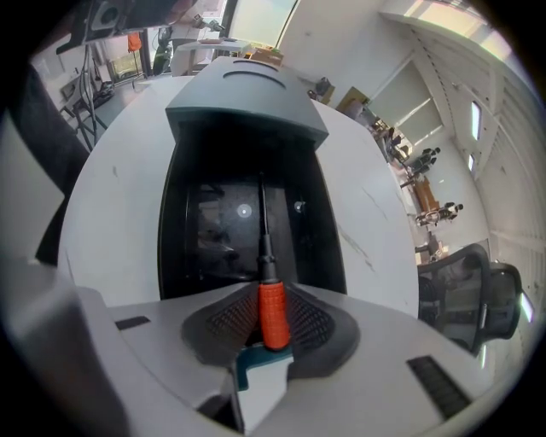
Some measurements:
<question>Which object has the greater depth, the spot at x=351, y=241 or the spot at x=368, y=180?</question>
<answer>spot at x=368, y=180</answer>
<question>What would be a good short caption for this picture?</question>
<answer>Gripper holding a screwdriver over a black bin</answer>
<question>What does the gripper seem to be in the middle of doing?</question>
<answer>Moving a hand tool into or out of a container</answer>
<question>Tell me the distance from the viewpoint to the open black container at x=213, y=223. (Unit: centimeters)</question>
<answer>13.0</answer>
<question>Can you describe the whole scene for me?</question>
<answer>A gripper holds a screwdriver with an orange-red handle over an open black container on a white table. Around it is a bright room with white walls, a black mesh-backed chair on the right, and assorted equipment in the background. The wide-angle lens makes everything look curved.</answer>
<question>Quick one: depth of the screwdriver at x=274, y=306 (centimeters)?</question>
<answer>9.5</answer>
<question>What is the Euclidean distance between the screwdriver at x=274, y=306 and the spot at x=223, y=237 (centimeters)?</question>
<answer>8.3</answer>
